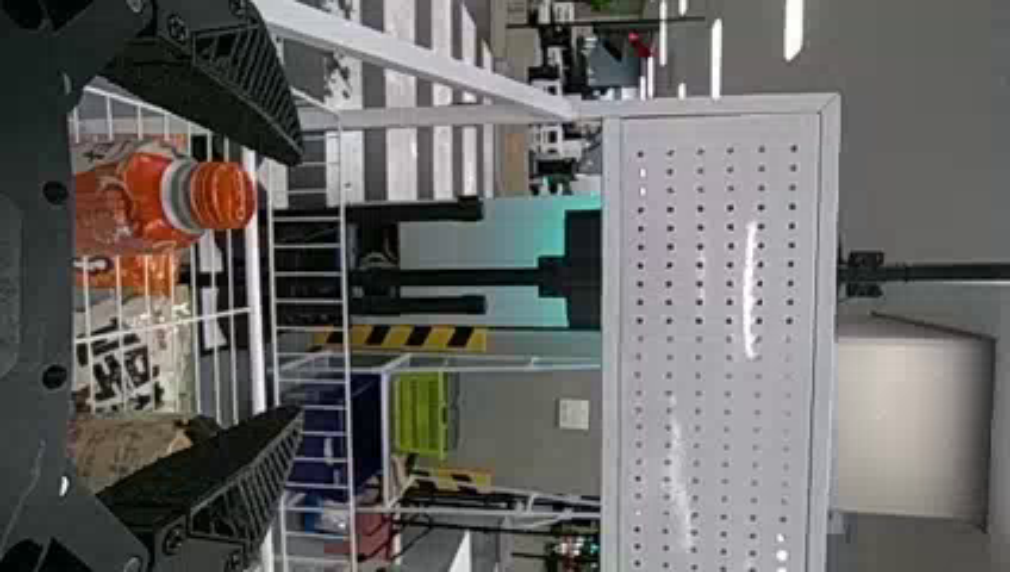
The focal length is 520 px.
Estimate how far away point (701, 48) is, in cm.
599.4
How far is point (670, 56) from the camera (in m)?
7.435
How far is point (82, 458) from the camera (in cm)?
27.7
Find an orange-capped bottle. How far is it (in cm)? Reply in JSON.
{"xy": [156, 196], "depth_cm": 26.0}
